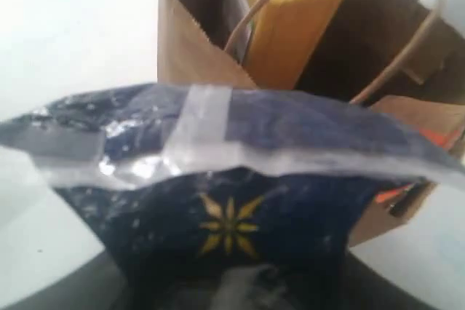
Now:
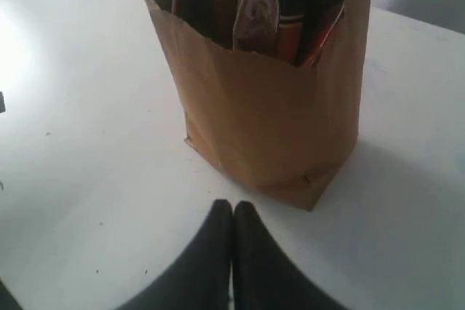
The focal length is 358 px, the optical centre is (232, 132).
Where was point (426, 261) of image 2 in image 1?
out of view
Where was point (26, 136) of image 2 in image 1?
out of view
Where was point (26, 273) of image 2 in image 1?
out of view
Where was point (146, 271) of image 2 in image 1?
out of view
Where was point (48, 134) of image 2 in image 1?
out of view
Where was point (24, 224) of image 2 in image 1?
out of view
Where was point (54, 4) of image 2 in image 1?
out of view
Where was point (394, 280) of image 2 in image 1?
out of view
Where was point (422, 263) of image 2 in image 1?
out of view
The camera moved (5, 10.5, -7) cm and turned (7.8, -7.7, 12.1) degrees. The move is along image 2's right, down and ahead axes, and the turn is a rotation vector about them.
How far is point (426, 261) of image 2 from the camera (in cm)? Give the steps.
Match in image 1: out of view, so can't triangulate
Depth: about 38.7 cm
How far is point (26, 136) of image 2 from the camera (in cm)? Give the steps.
Match in image 1: out of view, so can't triangulate
Depth: about 55.4 cm
